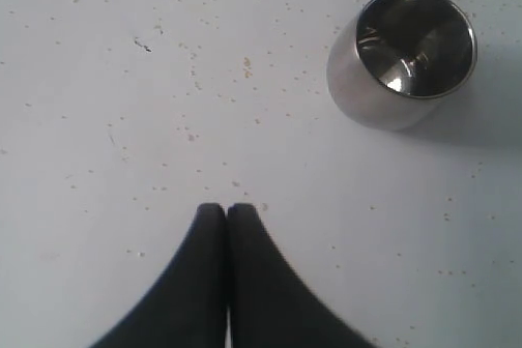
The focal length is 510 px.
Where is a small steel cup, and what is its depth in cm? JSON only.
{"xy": [404, 55], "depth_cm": 33.6}
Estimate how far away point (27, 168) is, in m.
0.32
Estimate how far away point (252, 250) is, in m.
0.09
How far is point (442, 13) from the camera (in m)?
0.29
